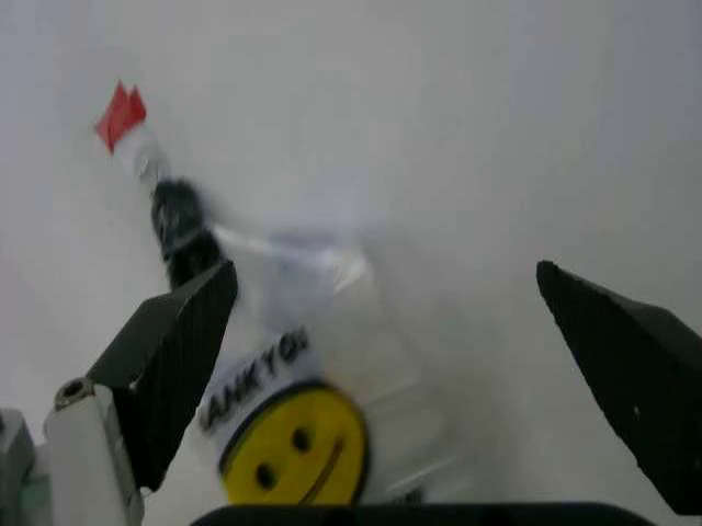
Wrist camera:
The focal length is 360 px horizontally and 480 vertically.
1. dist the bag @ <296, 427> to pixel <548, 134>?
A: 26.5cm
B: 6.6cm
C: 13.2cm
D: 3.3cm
A
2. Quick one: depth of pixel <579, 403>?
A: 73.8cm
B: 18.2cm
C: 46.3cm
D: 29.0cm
D
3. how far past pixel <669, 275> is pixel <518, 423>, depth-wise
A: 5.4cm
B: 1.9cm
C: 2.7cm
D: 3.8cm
A
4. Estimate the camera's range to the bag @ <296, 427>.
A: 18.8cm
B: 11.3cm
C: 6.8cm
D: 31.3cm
D
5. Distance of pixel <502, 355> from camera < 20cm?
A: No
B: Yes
A
